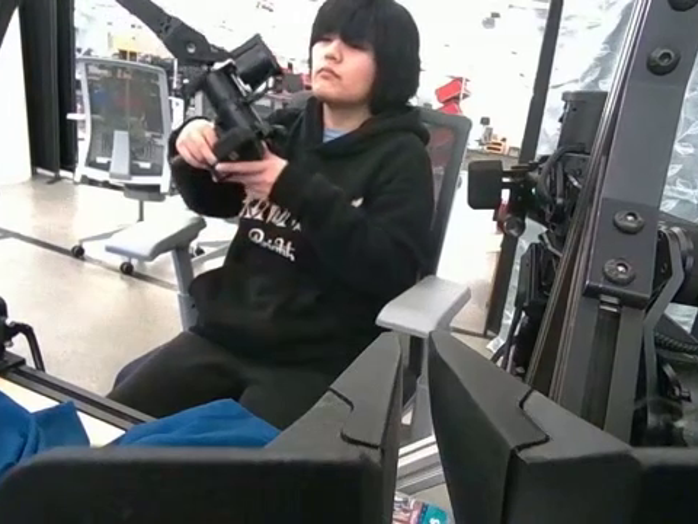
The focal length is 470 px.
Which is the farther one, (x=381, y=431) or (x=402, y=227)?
(x=402, y=227)

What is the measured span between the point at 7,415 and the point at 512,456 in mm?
304

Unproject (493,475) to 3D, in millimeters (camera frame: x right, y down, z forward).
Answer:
(21, 30, 65)

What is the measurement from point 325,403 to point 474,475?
0.027 metres

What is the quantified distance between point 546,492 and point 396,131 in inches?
26.55

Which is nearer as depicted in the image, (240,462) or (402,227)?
(240,462)

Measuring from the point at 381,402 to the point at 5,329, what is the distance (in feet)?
1.394

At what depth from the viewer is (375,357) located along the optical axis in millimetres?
89

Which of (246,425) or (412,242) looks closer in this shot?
(246,425)

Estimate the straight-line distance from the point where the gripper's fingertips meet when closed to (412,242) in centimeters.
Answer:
56.7

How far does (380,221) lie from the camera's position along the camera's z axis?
655 millimetres

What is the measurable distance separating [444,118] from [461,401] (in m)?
0.702

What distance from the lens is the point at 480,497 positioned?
7.1 centimetres

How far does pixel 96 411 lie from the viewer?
0.347m

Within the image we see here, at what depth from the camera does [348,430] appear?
0.201 feet

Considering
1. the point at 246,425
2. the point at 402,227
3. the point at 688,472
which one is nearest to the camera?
the point at 688,472

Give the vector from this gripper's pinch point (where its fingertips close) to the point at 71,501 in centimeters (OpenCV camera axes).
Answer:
(-3.7, -0.2, -7.2)

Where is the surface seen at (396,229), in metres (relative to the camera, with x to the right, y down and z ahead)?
(0.067, -0.046, 0.658)

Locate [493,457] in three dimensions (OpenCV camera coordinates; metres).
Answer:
(0.020, 0.028, 0.065)

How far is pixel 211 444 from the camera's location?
27.1 cm

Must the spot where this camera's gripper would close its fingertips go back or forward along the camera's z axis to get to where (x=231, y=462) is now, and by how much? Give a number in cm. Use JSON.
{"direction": "back", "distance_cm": 7.4}

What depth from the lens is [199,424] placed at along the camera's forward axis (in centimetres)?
29.7

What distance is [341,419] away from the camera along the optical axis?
0.211ft

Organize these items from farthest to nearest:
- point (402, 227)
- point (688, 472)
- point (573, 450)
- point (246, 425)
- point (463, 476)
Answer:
point (402, 227) → point (246, 425) → point (463, 476) → point (573, 450) → point (688, 472)

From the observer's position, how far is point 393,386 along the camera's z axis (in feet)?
0.248
